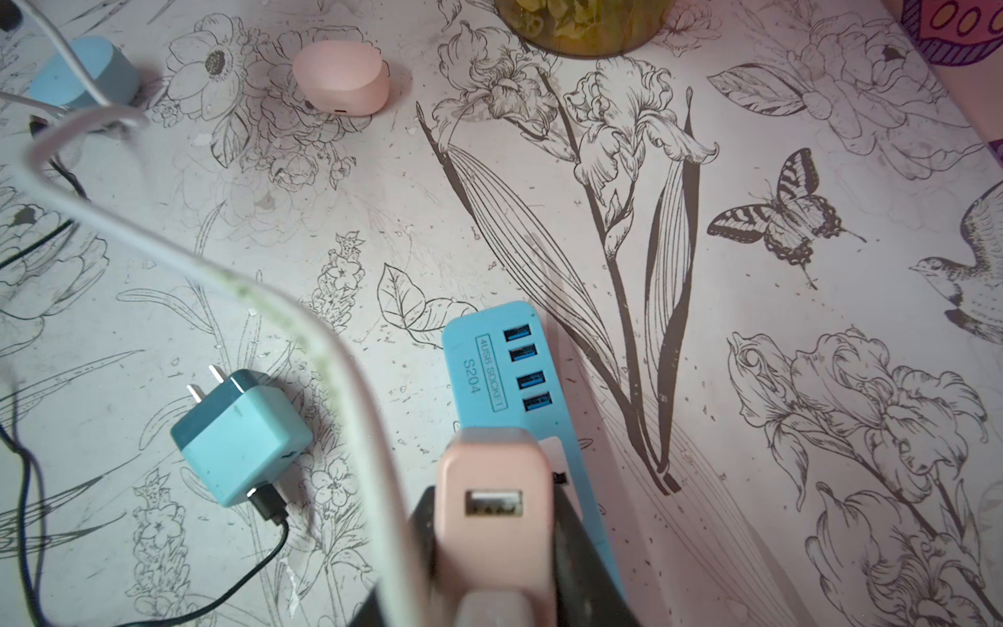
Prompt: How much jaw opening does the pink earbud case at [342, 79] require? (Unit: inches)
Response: around 2.4 in

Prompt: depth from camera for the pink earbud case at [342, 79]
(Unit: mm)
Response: around 227 mm

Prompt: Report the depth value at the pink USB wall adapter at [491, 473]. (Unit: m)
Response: around 0.076 m

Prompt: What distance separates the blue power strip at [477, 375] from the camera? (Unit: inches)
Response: around 6.5 in

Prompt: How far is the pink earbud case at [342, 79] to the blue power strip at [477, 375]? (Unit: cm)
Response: around 19.9 cm

